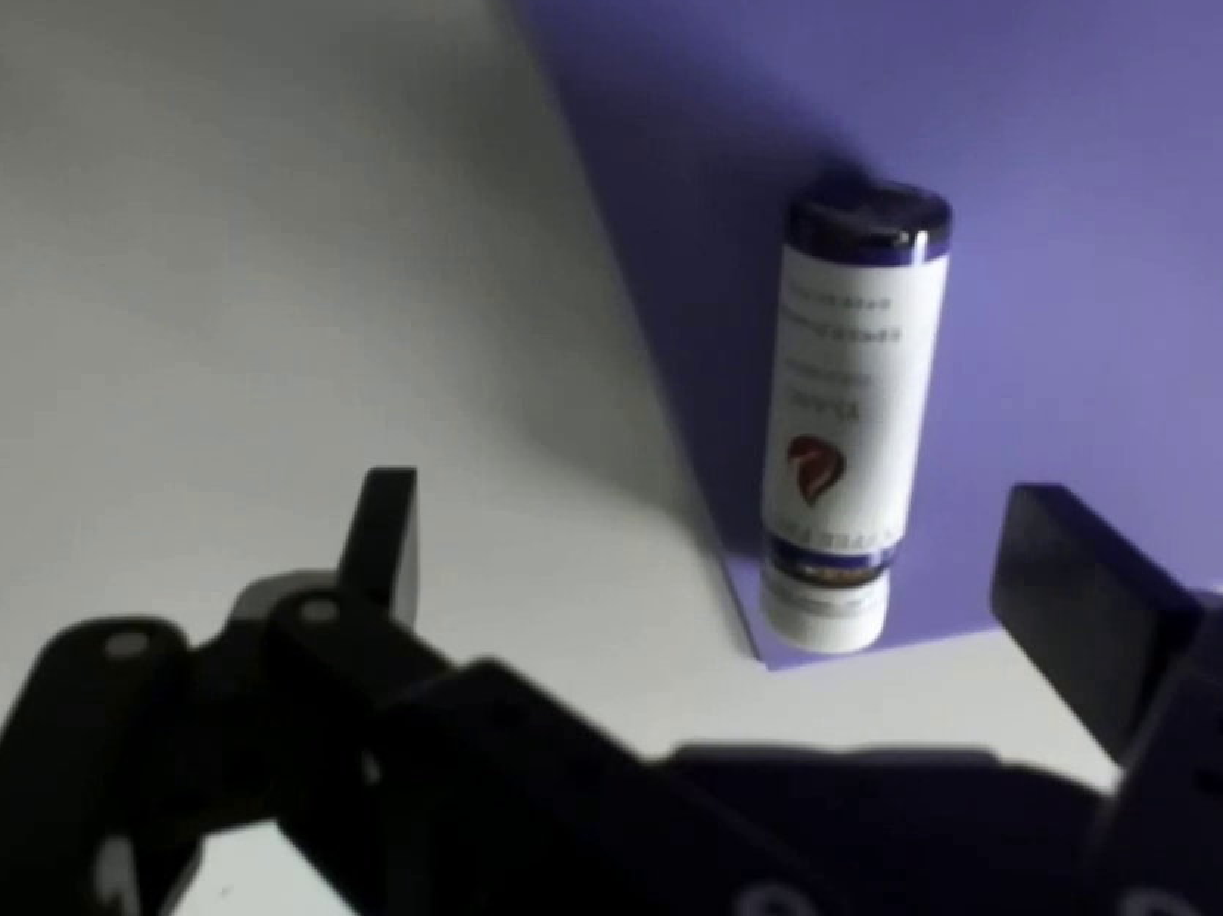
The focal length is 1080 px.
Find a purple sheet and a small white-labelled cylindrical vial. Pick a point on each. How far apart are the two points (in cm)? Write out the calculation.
Purple sheet: pixel (1110, 152), depth ≈ 16.4 cm
Small white-labelled cylindrical vial: pixel (852, 402), depth ≈ 16.4 cm
Difference across the image ≈ 5.5 cm
Depth difference = 16.4 - 16.4 = 0.0 cm
Total distance = √(difference across the image² + depth difference²) = √(5.5² + 0.0²) = 5.5 cm
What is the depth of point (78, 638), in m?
0.107
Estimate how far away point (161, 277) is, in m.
0.200
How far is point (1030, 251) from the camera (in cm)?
17.3
